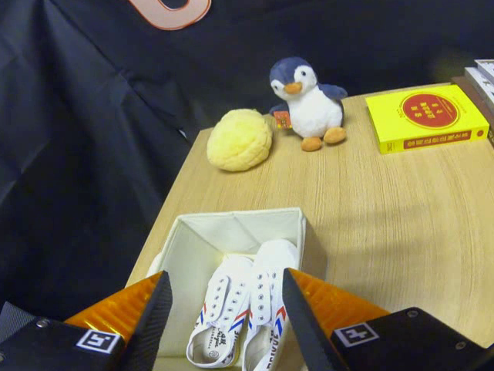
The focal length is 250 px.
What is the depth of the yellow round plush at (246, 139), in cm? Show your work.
Physical size ≈ 14.8 cm
Endpoints: (208, 139), (271, 139)
Size in pixels = 271 − 208 = 63 px
Distance = focal length × physical size ÷ size in pixels = 250 × 14.8 ÷ 63 = 58.7 cm
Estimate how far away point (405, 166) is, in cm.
38.7
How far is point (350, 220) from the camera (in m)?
0.39
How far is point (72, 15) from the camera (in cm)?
71.0
